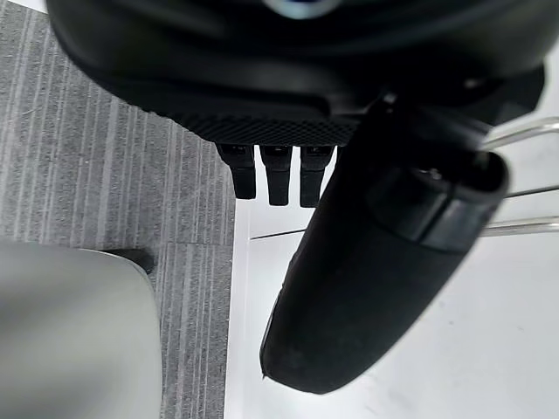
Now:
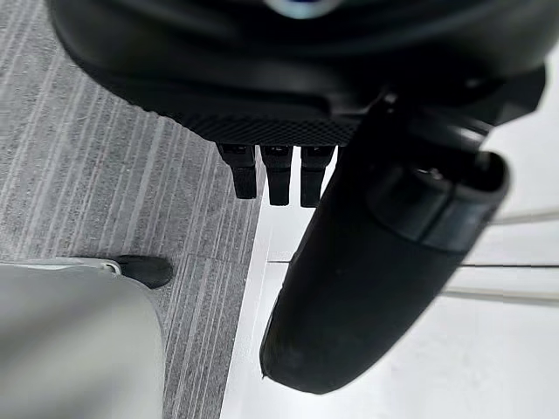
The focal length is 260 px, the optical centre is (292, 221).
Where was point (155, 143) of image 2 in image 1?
[111, 129]
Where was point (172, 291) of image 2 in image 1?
[156, 280]
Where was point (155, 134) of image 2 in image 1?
[109, 120]
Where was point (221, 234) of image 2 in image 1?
[199, 217]
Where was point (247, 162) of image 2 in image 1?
on the gripper
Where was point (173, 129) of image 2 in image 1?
[128, 112]
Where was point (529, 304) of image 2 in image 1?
[498, 236]
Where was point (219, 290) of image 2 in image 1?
[206, 273]
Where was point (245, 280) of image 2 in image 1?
[231, 261]
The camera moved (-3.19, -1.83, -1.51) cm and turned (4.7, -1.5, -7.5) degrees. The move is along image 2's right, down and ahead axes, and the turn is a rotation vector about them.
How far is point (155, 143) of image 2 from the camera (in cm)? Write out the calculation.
Match in image 1: (111, 129)
Lens distortion: small
With the camera's turn undone = (111, 129) rotated by (-4.7, 1.5, 7.5) degrees = (137, 132)
Disparity in x = 137 - 155 = -18 px
Pixels from centre = 137 - 292 = -155 px
Depth = (focal length · move right - pixels from centre · move ahead) / disparity = (260 · (-3.19) - (-155) · (-1.51)) / (-18) = (-829.4 - 234.05) / (-18) = -1063.45 / (-18) = 59.1 cm
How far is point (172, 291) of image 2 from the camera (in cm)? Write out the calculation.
Match in image 1: (156, 280)
Lens distortion: small
With the camera's turn undone = (156, 280) rotated by (-4.7, 1.5, 7.5) degrees = (154, 284)
Disparity in x = 154 - 172 = -18 px
Pixels from centre = 154 - 292 = -138 px
Depth = (focal length · move right - pixels from centre · move ahead) / disparity = (260 · (-3.19) - (-138) · (-1.51)) / (-18) = (-829.4 - 208.38) / (-18) = -1037.78 / (-18) = 57.7 cm
